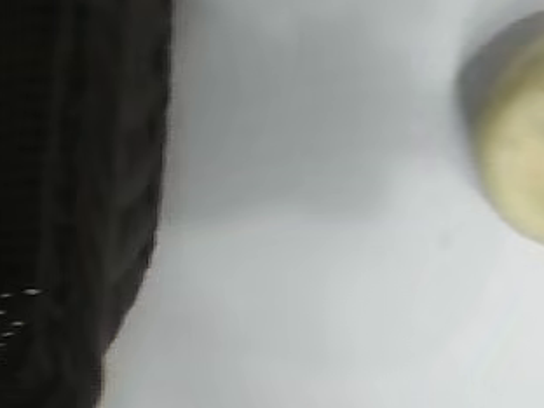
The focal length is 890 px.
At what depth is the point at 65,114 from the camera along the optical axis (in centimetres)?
18.0

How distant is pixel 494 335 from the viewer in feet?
0.874

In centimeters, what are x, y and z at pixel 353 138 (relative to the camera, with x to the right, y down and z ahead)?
(2.5, -2.0, 27.2)

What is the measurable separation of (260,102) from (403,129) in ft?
0.149

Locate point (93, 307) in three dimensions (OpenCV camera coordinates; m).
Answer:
(-0.038, 0.022, 0.189)

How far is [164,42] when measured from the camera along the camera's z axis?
0.860 feet

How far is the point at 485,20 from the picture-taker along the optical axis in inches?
10.28

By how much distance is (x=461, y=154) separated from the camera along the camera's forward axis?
26.5cm

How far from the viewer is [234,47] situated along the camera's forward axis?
0.916 ft

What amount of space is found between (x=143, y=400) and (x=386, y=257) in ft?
0.307

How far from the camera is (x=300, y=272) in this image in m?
0.279

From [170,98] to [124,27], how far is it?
3.94 inches

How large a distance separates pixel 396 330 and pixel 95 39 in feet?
0.460

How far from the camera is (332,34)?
10.71 inches

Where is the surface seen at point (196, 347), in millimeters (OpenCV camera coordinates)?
(-24, 46, 288)

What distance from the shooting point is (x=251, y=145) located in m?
0.280

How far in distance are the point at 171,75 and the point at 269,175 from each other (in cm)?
4.3

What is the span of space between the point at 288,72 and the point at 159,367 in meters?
0.104
